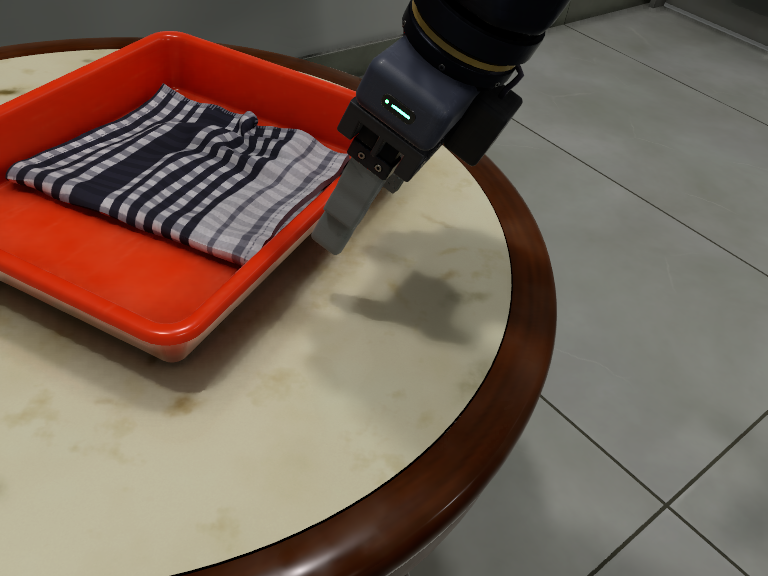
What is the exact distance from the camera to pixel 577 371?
3.683 feet

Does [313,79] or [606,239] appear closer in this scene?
[313,79]

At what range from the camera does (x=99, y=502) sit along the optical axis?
35.5 cm

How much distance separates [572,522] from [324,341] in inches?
23.88

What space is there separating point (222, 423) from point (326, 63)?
143.6 centimetres

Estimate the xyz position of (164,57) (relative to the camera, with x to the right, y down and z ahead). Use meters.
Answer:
(-0.197, -0.207, 0.648)

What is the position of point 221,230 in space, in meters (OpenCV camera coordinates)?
(-0.112, -0.040, 0.499)

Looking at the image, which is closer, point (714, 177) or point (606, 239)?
point (606, 239)

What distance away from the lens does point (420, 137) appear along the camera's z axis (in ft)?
1.148

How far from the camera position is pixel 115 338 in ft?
1.426

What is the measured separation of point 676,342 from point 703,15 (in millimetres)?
1628

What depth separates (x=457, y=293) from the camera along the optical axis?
0.502 meters

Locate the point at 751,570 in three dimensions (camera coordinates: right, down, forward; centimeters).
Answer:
(45.8, 35.2, 90.1)

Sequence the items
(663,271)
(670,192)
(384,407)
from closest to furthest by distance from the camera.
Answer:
1. (384,407)
2. (663,271)
3. (670,192)

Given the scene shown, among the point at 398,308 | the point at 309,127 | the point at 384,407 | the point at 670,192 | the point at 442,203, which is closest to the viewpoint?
the point at 384,407

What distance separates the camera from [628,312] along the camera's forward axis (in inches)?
48.89

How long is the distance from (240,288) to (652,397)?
861 millimetres

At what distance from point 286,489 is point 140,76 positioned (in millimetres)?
417

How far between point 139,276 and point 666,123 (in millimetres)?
1630

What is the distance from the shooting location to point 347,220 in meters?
0.410

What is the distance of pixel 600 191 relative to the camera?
4.998 ft

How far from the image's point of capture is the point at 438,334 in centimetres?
46.9

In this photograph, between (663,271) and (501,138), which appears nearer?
(663,271)
